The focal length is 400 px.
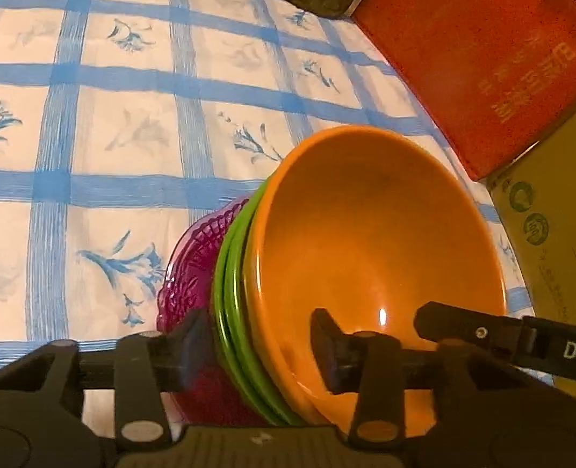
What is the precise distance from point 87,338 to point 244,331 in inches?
5.01

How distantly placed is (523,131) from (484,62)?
9.9 cm

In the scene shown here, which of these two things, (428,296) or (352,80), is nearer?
(428,296)

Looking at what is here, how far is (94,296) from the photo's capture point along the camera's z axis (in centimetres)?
22.1

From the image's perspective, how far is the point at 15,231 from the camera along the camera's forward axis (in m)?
0.211

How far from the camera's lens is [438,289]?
8.35 inches

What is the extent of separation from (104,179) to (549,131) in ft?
1.628

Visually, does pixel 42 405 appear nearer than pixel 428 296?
Yes

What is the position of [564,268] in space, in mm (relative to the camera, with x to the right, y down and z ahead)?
(340, 45, 405)

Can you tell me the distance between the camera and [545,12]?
343 mm

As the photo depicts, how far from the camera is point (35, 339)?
19.2 cm

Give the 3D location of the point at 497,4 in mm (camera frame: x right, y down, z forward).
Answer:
(264, -278, 385)

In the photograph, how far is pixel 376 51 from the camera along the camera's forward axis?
0.543 m

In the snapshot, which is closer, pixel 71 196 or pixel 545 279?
pixel 71 196

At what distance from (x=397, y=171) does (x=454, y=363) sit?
5.03 inches

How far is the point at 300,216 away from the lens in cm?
19.3

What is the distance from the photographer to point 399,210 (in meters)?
0.210
